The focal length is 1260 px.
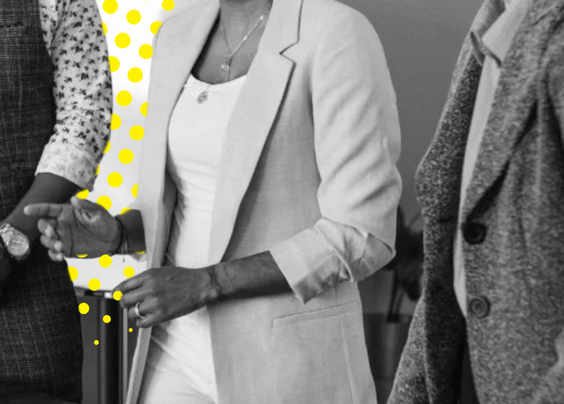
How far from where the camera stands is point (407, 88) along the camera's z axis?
592 centimetres

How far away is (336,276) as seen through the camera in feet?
6.84

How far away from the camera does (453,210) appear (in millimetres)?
1589

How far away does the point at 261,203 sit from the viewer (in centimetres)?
216

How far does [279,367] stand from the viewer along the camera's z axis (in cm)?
211

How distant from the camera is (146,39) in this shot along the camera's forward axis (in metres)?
3.89

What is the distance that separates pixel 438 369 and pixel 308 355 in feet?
1.80

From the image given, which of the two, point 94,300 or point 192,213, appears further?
point 94,300

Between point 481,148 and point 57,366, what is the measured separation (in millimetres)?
1304

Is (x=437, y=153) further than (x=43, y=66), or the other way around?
(x=43, y=66)

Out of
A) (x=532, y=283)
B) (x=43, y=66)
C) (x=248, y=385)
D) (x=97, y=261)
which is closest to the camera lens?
(x=532, y=283)

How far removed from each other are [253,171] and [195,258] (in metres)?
0.19

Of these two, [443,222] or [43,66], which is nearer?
[443,222]

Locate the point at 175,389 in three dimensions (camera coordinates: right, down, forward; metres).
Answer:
(-0.18, 0.32, 2.18)

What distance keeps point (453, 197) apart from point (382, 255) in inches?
21.5

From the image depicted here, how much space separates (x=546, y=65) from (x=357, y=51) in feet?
2.57

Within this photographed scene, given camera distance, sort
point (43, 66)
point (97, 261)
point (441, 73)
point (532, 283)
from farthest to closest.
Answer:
point (441, 73), point (97, 261), point (43, 66), point (532, 283)

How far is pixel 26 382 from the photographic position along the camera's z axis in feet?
7.96

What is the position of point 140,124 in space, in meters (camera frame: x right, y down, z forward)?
(-0.44, -0.24, 3.90)

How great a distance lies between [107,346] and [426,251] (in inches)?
92.7

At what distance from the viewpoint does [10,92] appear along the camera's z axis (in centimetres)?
247

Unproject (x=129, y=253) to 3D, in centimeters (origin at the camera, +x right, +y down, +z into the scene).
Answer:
(-28, 9, 227)

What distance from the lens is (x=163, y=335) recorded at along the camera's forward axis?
2211 mm
